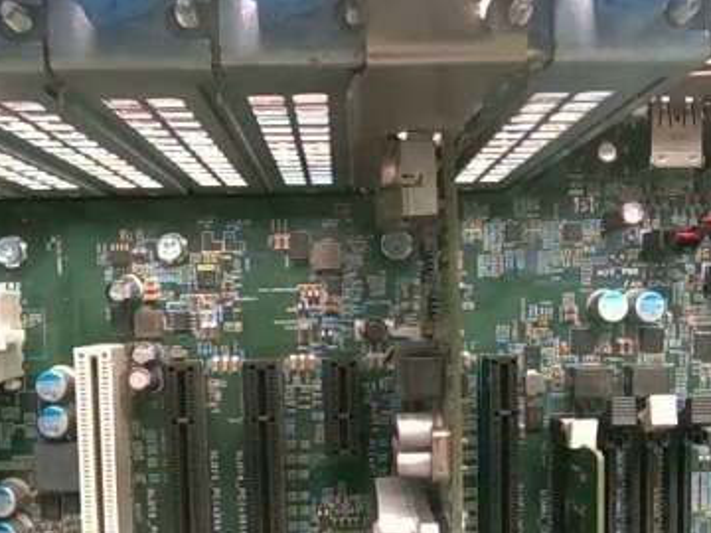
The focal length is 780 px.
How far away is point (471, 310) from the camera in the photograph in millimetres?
206

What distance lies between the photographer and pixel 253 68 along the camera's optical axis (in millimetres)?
101

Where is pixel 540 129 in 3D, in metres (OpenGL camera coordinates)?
(0.032, 0.023, -0.136)

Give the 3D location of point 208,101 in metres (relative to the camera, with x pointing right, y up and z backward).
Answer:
(-0.021, 0.023, -0.113)

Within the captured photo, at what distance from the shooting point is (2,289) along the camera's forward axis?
0.669 feet

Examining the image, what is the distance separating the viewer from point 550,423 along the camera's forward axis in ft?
0.67

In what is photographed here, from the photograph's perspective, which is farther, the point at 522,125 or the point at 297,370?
the point at 297,370

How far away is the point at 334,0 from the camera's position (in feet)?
0.32

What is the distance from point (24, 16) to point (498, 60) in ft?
0.19

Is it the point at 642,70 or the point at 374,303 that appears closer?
the point at 642,70

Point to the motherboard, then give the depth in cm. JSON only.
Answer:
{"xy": [253, 287], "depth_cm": 20.6}

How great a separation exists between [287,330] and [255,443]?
0.101ft

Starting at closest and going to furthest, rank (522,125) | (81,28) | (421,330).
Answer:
(81,28) < (522,125) < (421,330)

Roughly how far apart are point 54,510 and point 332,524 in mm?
74

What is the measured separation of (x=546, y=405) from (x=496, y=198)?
0.06 m

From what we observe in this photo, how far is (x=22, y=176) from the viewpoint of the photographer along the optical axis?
17.4 centimetres

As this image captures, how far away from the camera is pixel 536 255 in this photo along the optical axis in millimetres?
207

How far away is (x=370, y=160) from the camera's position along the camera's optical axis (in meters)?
0.16
